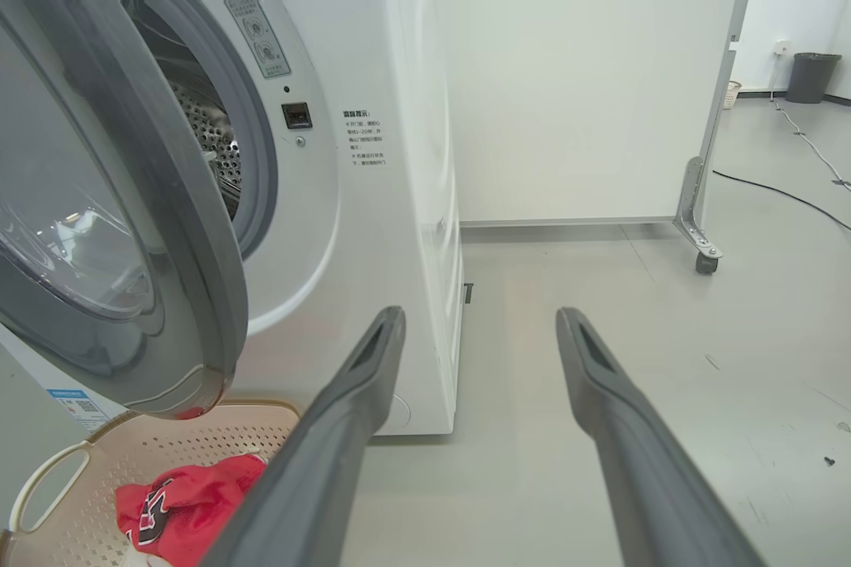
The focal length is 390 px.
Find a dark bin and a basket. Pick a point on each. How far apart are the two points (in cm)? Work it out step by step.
Dark bin: pixel (813, 64), depth ≈ 231.7 cm
Basket: pixel (140, 446), depth ≈ 49.0 cm
Gap in the image plane ≈ 317.4 cm
Depth gap = 231.7 − 49.0 = 182.7 cm
Straight-line distance = √(gap in the image plane² + depth gap²) = √(317.4² + 182.7²) = 366.2 cm
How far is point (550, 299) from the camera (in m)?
0.876
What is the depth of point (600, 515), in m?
0.485
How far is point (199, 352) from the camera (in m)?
0.246
